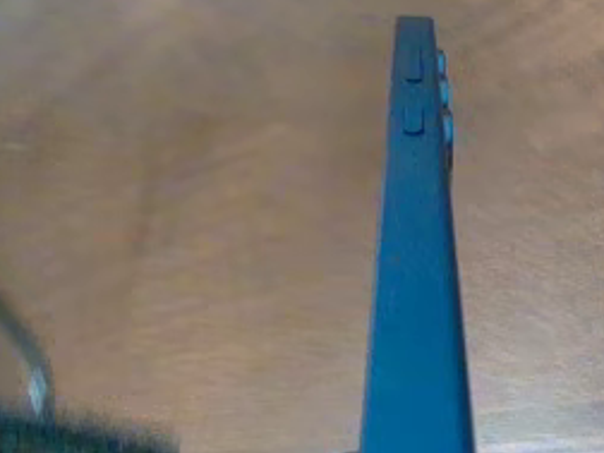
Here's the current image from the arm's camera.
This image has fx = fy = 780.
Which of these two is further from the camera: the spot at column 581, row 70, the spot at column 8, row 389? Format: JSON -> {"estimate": "spot at column 8, row 389"}
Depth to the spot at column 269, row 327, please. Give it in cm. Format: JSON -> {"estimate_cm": 39.0}
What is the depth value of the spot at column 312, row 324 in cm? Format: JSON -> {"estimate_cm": 36.4}
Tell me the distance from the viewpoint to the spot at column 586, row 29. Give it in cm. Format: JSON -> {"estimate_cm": 24.2}
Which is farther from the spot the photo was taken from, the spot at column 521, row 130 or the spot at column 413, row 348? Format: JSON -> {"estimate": "spot at column 521, row 130"}
